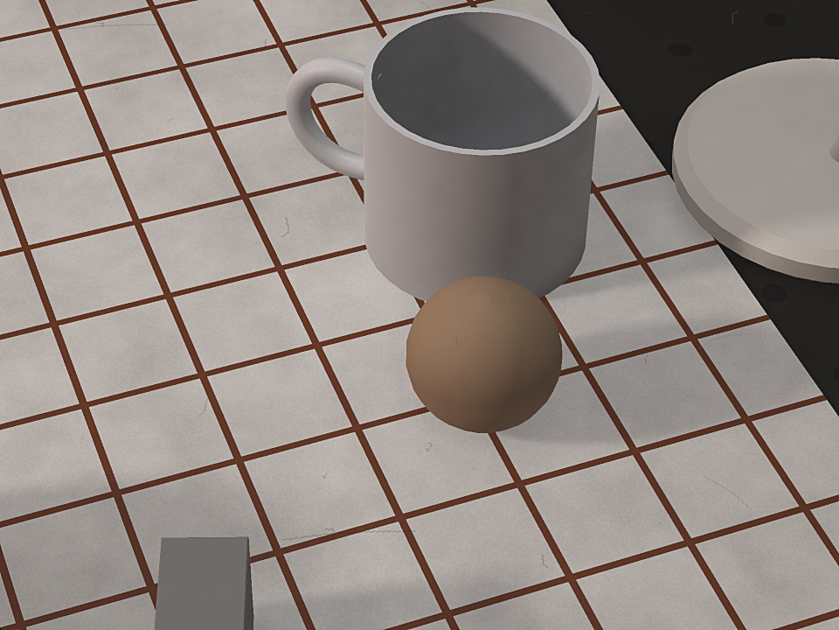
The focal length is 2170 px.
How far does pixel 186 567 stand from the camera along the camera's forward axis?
0.696 meters

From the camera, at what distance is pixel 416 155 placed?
2.619ft

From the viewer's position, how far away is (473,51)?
0.863m

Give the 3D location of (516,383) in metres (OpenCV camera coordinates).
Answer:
(0.034, 0.024, 0.763)

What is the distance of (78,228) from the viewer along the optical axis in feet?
2.868

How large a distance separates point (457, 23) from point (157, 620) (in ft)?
0.945

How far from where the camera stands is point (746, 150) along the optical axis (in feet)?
2.910

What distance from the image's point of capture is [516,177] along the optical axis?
798 mm

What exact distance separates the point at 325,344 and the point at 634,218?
143mm

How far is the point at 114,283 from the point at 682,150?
23.7cm

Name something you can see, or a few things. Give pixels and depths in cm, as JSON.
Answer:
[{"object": "ball", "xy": [483, 354], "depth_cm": 75.8}]

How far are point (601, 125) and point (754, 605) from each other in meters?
0.259

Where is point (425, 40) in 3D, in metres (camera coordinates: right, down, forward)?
(0.002, -0.108, 0.853)

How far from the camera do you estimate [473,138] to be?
89.5cm

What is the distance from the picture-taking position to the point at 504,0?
988 millimetres

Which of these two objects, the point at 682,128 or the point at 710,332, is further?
the point at 682,128

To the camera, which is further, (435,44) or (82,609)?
(435,44)
